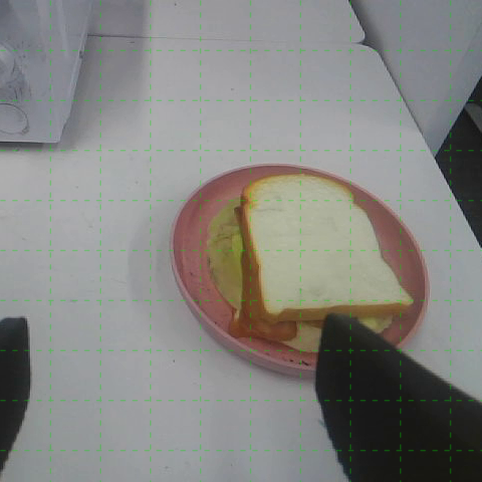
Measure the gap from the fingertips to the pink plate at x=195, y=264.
approx. 0.304 m
